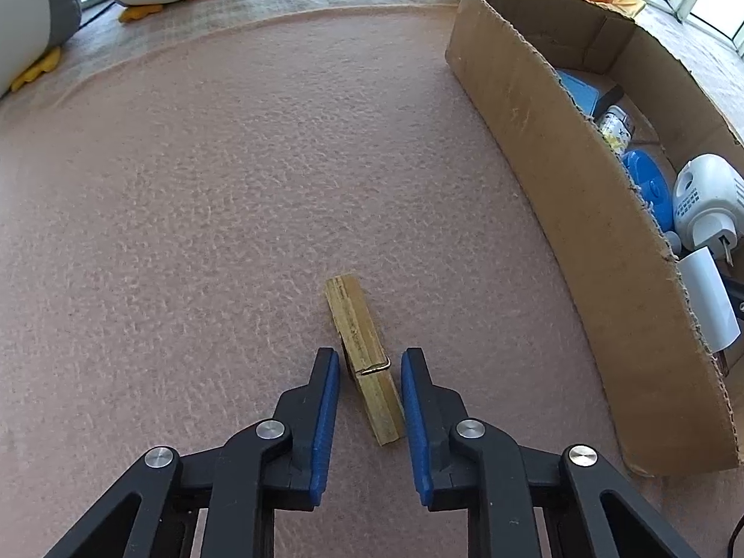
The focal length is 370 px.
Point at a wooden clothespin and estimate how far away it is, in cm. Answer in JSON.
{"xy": [369, 364], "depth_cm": 11.6}
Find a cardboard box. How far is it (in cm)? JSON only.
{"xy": [633, 348], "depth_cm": 10.7}
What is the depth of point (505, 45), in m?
0.135
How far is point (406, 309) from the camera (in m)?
0.138
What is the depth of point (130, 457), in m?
0.102
